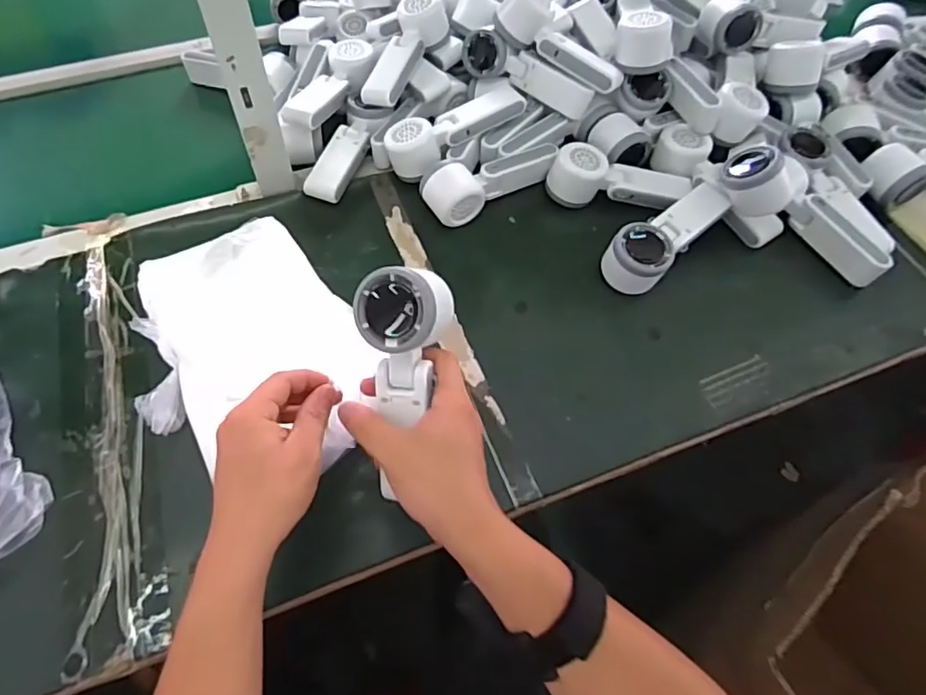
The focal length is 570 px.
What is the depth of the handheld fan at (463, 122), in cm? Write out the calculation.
Edge pixels: (390, 166), (510, 85)
Physical size ≈ 17.0 cm
Size in pixels = sqrt((510 - 390)^2 + (166 - 85)^2) = 145 px
Depth = focal length * physical size / size in pixels = 570 * 17.0 / 145 = 66.8 cm
